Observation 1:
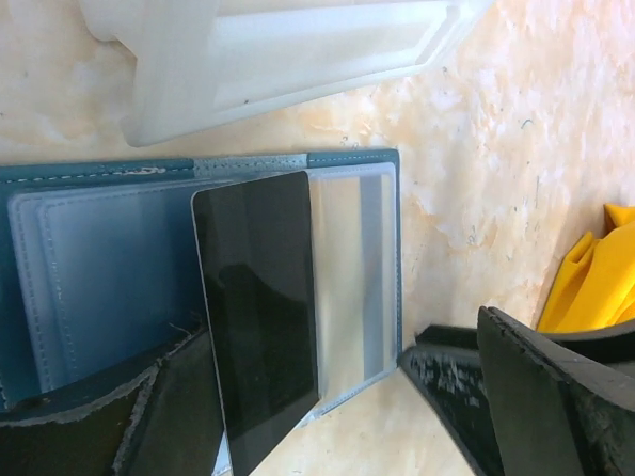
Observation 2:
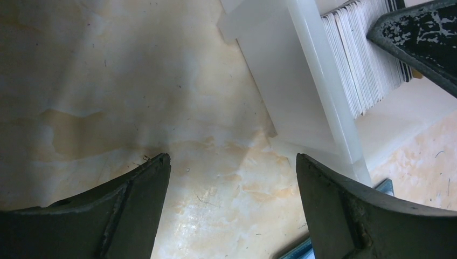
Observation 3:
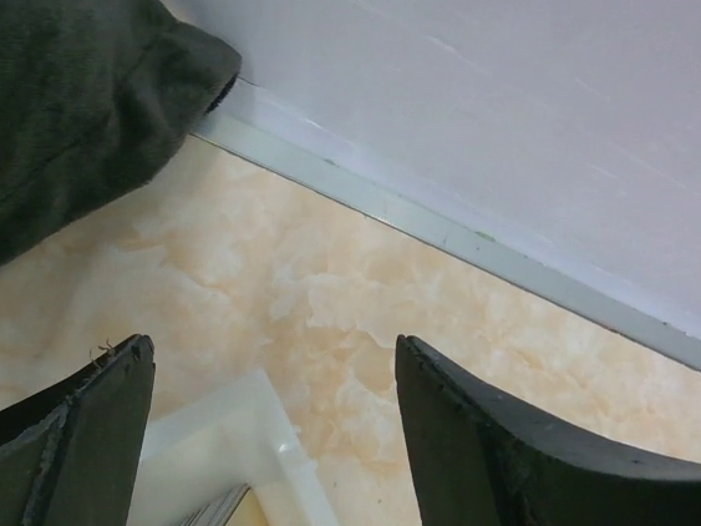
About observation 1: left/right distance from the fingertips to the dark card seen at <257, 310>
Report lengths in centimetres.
left: 2.9 centimeters

